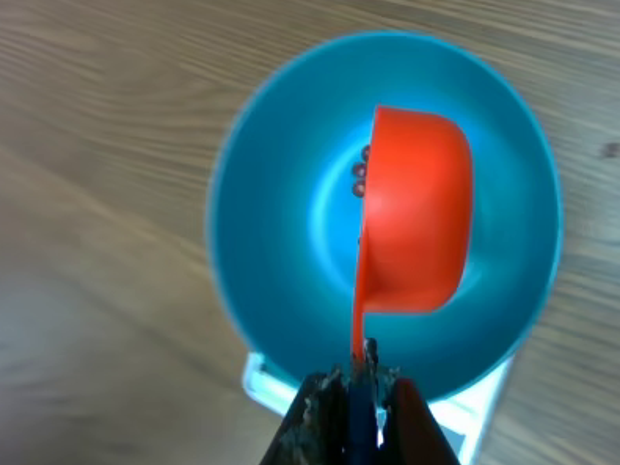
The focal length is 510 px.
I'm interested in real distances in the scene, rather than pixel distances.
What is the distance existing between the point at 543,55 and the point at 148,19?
0.310 metres

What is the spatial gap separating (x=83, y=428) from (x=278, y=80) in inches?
13.47

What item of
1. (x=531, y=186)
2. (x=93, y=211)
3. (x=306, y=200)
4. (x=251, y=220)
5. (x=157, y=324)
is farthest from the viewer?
(x=93, y=211)

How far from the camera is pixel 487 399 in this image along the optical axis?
27.4cm

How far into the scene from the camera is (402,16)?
326 mm

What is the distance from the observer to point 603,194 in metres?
0.267

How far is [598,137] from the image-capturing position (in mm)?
269

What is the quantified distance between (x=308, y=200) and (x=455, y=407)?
0.145 m

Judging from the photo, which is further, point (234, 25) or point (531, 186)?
point (234, 25)

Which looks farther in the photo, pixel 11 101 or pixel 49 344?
pixel 11 101

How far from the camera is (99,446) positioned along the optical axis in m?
0.431

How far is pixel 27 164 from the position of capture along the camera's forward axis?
481mm

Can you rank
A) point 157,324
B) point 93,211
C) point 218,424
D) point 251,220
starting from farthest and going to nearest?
point 93,211 > point 157,324 > point 218,424 > point 251,220

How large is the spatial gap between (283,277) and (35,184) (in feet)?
0.979

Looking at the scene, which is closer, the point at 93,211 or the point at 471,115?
the point at 471,115

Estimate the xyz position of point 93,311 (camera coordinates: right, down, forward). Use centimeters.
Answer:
(-17.2, 6.4, 43.8)

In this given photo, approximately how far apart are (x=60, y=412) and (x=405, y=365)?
33.0 cm

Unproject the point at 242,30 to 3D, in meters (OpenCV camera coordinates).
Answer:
(-0.049, -0.150, 0.383)

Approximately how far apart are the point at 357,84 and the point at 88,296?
301mm

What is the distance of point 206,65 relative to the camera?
39.7 centimetres

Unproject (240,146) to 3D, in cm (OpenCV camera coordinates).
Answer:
(-3.4, -4.3, 26.2)

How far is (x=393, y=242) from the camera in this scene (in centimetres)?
13.0

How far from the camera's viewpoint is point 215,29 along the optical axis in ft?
1.292
